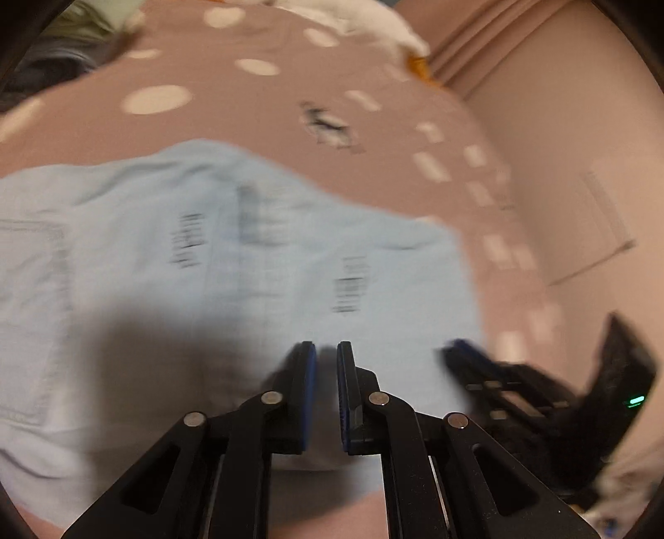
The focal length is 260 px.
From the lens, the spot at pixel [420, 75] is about 20.7 inches away.
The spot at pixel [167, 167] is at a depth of 4.3 inches.
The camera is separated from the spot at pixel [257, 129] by 7.5 inches.
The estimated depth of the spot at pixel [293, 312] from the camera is 4.9 inches.
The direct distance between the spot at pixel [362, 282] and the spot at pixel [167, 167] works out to 5.2 inches.
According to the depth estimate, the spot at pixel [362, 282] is 5.9 inches from the camera.
